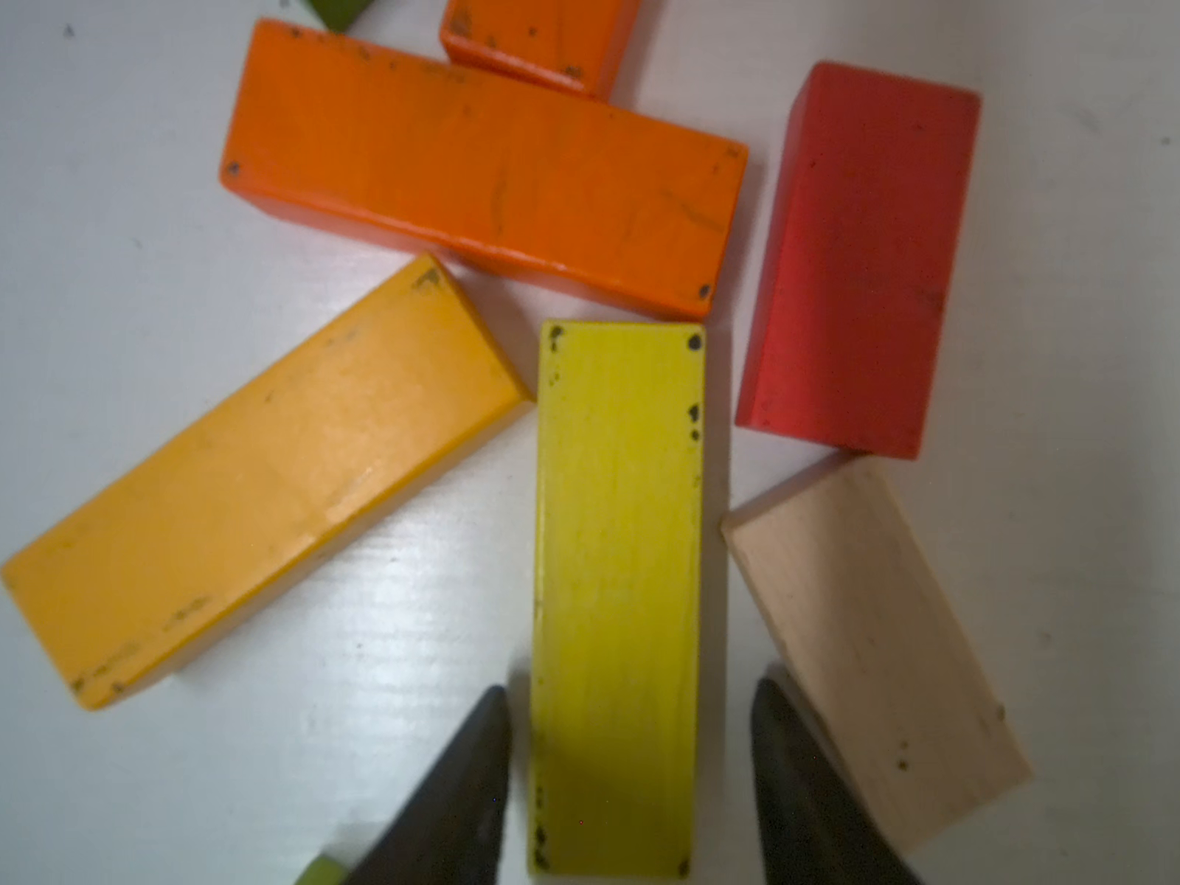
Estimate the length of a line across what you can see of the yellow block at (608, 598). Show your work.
Actual size ≈ 2.8 cm
Opposite edges: (534, 597), (700, 601)
Size in the image = √((700 − 534)² + (601 − 597)²) = 166 px
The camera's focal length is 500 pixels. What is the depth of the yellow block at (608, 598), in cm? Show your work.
Distance = focal length × actual size ÷ size in the image = 500 × 2.8 ÷ 166 = 8.4 cm
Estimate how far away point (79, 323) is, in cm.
9.7
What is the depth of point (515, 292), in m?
0.101
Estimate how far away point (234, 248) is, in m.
0.097
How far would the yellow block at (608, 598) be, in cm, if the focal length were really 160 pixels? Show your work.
Distance = focal length × actual size ÷ size in the image = 160 × 2.8 ÷ 166 = 2.7 cm
